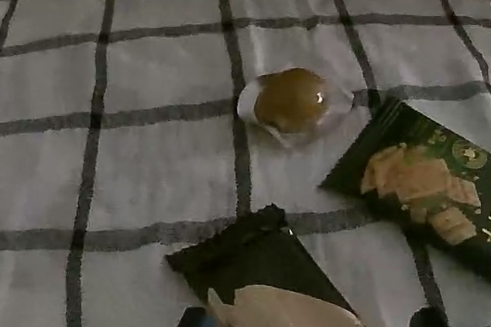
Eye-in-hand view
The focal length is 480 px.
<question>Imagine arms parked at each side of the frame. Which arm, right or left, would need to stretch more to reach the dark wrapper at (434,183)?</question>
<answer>Left.</answer>
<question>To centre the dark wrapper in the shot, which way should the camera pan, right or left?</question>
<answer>Right.</answer>
